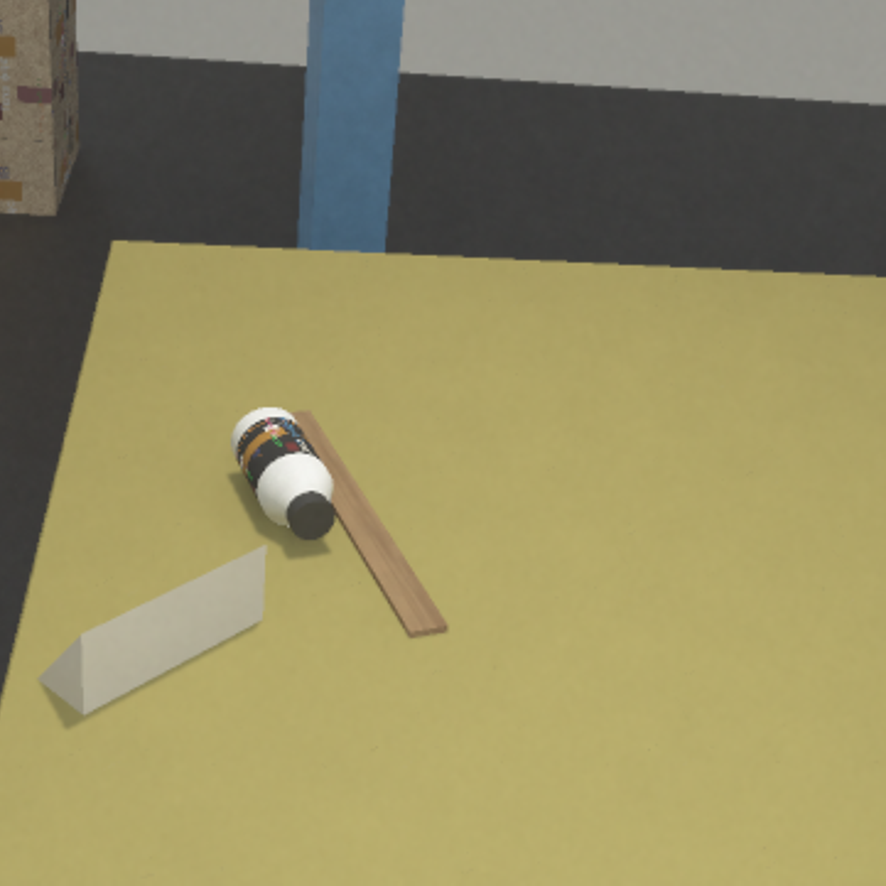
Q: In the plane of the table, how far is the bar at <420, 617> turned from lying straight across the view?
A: around 68°
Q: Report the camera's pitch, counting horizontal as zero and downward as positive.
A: around 29°
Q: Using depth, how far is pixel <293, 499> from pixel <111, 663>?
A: around 19.0 centimeters
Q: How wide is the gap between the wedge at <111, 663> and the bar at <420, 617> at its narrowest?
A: around 8.1 centimeters
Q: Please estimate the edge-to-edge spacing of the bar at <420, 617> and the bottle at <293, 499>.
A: around 1.1 centimeters
